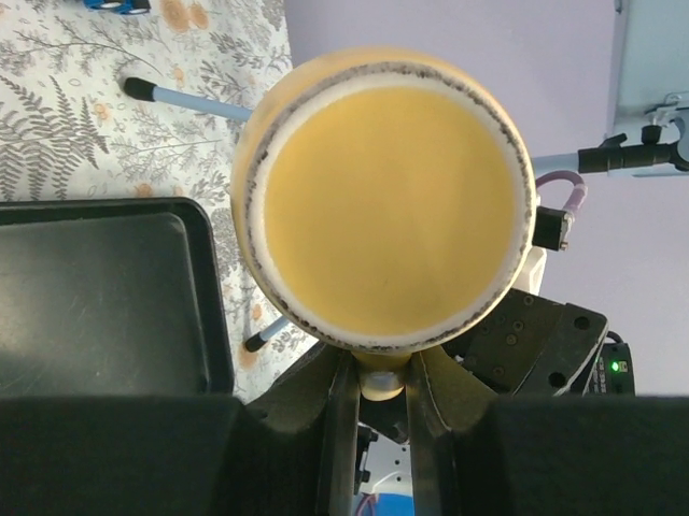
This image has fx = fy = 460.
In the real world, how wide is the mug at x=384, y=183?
Something like 5.9 cm.
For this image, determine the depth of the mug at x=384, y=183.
9.0 cm, roughly.
